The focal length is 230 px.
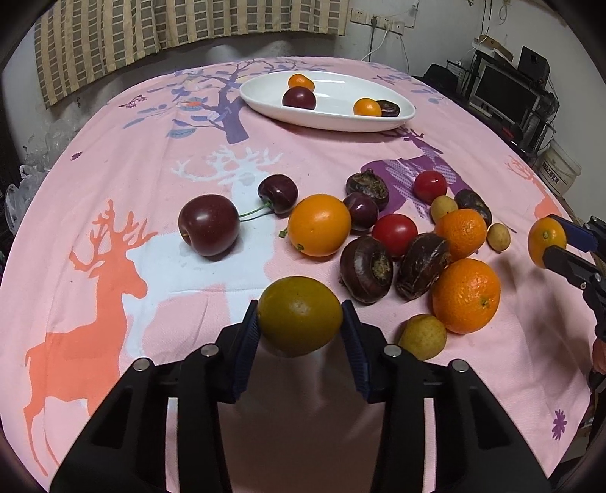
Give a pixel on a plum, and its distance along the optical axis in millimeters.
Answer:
(208, 225), 127 millimeters

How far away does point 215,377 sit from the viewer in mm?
67

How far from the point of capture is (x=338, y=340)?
0.388 ft

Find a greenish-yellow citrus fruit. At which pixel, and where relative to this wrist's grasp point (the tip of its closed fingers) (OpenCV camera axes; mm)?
(299, 316), offset (0, -7, -36)

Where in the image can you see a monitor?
[504, 91]

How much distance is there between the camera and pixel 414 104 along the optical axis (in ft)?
1.206

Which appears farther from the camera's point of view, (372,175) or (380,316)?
(372,175)

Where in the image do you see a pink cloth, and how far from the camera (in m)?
(114, 171), 0.190 m

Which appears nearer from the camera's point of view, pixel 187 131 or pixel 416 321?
pixel 416 321

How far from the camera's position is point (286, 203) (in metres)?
0.159

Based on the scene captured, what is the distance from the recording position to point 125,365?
0.096 metres

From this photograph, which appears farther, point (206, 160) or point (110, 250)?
point (206, 160)

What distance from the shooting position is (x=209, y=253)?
0.443ft

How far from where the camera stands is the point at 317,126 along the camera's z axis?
225 mm

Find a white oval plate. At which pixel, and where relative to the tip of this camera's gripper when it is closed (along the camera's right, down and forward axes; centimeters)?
[333,118], offset (3.4, -16.7, 7.6)

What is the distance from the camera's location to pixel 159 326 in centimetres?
11.4

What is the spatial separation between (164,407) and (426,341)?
0.394 ft

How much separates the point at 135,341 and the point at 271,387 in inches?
3.35

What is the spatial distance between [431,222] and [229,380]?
188 mm

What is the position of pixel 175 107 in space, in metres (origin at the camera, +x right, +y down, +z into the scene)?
(-0.207, -0.235, 0.293)

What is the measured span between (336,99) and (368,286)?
0.326 meters

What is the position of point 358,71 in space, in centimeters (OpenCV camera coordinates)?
(15.9, -48.7, 48.9)
